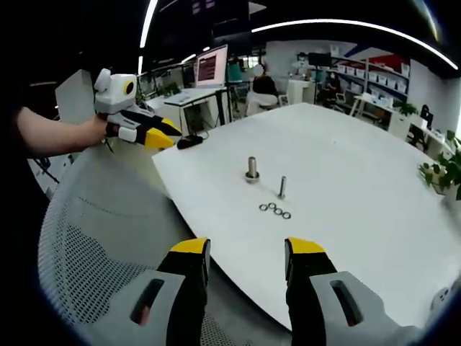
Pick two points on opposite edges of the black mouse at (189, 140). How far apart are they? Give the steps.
Physical span ≈ 10.1 cm
Endpoints: (177, 144), (201, 137)
Span in pixels = √((201 − 177)² + (144 − 137)²) = 25 px
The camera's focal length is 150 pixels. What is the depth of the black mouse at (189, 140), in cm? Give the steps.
Distance from the camera = focal length × physical span / span in pixels = 150 × 10.1 / 25 = 60.6 cm
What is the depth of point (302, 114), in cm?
81.0
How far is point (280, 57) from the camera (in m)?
4.190
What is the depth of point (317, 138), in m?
0.558
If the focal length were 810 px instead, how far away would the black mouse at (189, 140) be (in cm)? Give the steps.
Distance from the camera = focal length × physical span / span in pixels = 810 × 10.1 / 25 = 327.2 cm
